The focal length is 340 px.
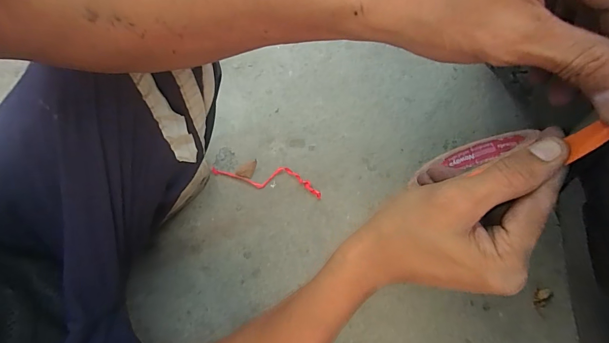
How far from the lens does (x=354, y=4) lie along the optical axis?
18.2 centimetres

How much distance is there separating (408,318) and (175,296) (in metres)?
0.411

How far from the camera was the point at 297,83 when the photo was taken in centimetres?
67.6

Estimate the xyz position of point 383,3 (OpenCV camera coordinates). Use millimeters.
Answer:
(41, -88, 178)

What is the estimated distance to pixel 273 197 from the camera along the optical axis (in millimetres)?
637

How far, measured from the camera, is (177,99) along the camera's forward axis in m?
0.281

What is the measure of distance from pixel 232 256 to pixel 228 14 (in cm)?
49.1

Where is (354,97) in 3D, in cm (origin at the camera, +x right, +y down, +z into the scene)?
(9.8, -14.7, 67.1)

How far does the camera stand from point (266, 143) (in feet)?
2.162

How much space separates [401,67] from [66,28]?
0.602 m

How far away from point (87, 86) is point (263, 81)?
442 millimetres

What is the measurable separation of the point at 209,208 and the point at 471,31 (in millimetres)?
554

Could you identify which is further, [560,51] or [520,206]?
[520,206]

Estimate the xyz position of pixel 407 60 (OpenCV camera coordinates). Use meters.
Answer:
(0.210, -0.225, 0.688)

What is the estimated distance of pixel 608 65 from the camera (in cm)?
14.9

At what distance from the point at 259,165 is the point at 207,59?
0.418 m

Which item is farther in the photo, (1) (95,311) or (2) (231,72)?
(2) (231,72)

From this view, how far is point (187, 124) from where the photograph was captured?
0.966 feet

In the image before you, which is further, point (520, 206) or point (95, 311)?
point (95, 311)

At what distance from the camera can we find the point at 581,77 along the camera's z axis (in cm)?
15.8

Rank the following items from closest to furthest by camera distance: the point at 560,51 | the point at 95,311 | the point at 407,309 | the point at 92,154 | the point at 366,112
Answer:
the point at 560,51, the point at 92,154, the point at 95,311, the point at 407,309, the point at 366,112

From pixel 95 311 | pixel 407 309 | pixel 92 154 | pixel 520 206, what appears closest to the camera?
pixel 520 206

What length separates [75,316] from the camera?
1.024 ft
